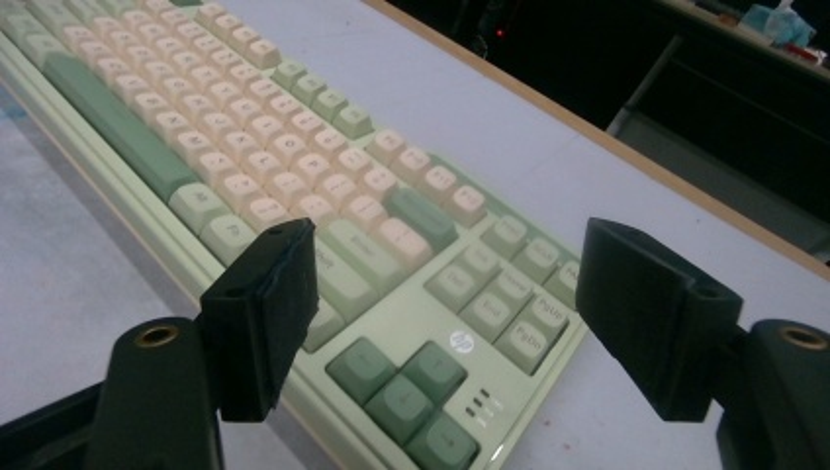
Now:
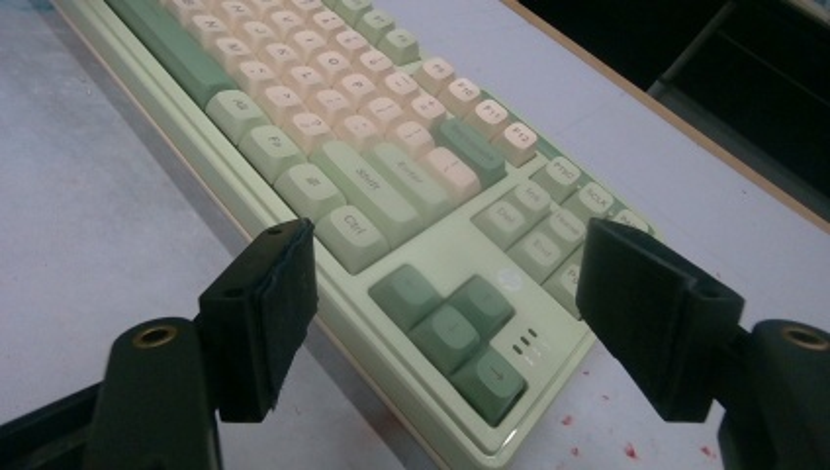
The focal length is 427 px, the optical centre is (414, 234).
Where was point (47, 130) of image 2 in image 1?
[18, 235]
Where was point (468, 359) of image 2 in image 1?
[420, 428]
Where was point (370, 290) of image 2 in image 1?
[327, 367]
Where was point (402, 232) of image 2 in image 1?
[356, 306]
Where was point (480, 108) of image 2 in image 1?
[430, 175]
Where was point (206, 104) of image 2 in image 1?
[169, 199]
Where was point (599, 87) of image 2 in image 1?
[554, 132]
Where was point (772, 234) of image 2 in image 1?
[726, 260]
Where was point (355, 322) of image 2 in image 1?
[313, 400]
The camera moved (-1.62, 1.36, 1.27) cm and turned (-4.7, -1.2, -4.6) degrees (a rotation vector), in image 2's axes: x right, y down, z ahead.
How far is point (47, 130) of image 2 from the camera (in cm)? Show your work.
In image 1: (18, 235)
Lens distortion: small
Without the rotation = (18, 235) rotated by (4.7, 1.2, 4.6) degrees = (35, 169)
Parallax in y = 169 - 130 = 39 px
Pixels from centre = 169 - 234 = -65 px
Depth = (focal length * move down - pixels from centre * move ahead) / parallax = (427 * 1.36 - (-65) * 1.27) / 39 = (580.72 - (-82.55)) / 39 = 663.27 / 39 = 17.0 cm
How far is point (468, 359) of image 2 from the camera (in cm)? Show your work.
In image 1: (420, 428)
Lens distortion: small
Without the rotation = (420, 428) rotated by (4.7, 1.2, 4.6) degrees = (415, 387)
Parallax in x = 415 - 468 = -53 px
Pixels from centre = 415 - 414 = 1 px
Depth = (focal length * move right - pixels from centre * move ahead) / parallax = (427 * (-1.62) - 1 * 1.27) / (-53) = (-691.74 - 1.27) / (-53) = -693.01 / (-53) = 13.1 cm
